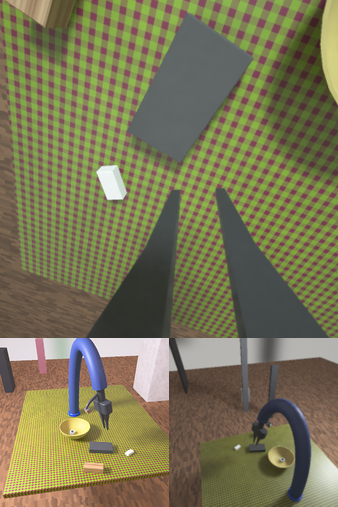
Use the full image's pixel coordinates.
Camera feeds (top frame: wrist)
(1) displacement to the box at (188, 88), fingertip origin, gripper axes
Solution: 8 mm to the left, 65 mm up, 82 mm forward.
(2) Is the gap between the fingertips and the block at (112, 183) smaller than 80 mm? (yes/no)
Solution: No.
